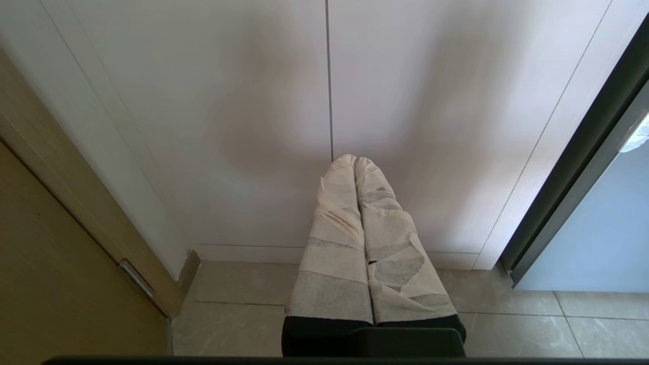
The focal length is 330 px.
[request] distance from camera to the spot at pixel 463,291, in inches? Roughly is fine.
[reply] Roughly 42 inches.
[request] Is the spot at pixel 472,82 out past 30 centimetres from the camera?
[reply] Yes.
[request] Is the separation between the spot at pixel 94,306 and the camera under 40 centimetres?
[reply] No.
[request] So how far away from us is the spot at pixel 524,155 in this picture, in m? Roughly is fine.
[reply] Roughly 0.75 metres.
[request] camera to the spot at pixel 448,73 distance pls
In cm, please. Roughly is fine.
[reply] Roughly 62 centimetres.
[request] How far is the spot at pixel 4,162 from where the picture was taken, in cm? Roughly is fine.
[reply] Roughly 50 centimetres.
